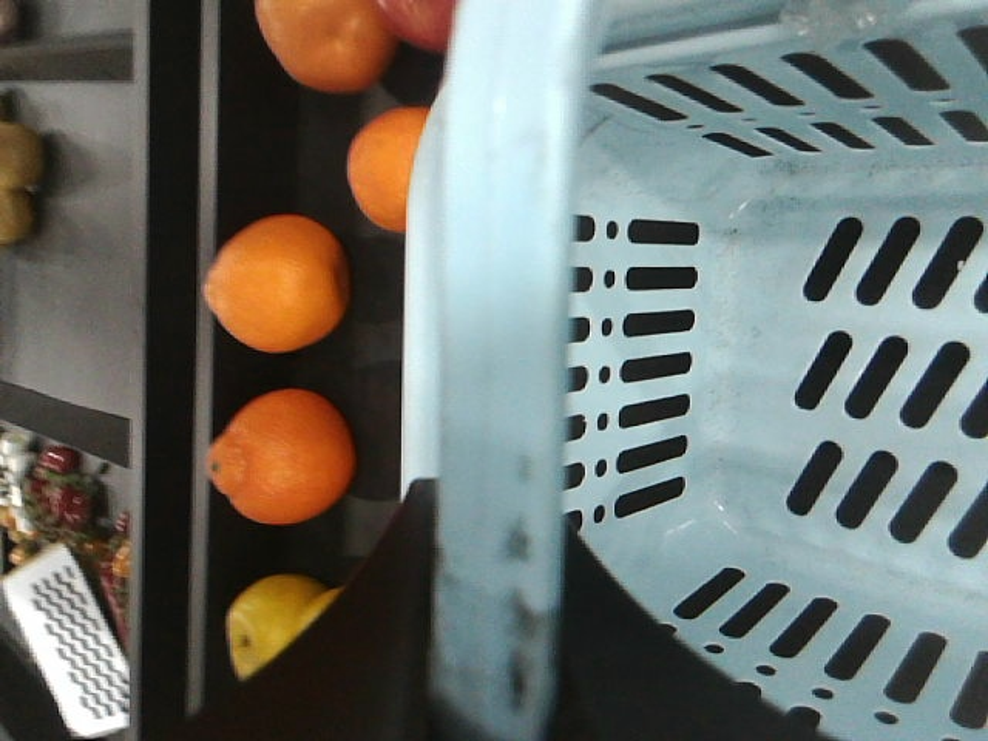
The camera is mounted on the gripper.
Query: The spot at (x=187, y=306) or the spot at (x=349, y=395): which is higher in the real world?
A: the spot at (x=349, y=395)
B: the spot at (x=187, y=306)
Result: B
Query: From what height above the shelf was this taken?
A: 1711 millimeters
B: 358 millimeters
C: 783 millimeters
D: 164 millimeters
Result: B
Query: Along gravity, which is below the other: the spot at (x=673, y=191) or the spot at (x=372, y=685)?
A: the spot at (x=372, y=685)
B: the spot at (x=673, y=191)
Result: B
